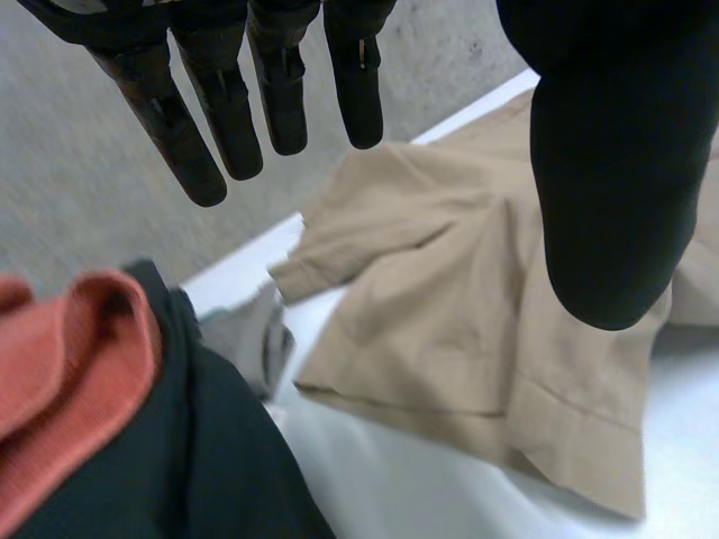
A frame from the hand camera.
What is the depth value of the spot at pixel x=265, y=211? Approx. 0.666 metres
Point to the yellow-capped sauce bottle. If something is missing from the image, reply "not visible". not visible
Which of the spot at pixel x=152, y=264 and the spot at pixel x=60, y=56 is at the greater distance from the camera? The spot at pixel x=60, y=56
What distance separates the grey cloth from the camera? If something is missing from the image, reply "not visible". Approx. 0.349 metres
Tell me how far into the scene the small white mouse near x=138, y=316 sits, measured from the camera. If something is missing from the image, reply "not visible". not visible
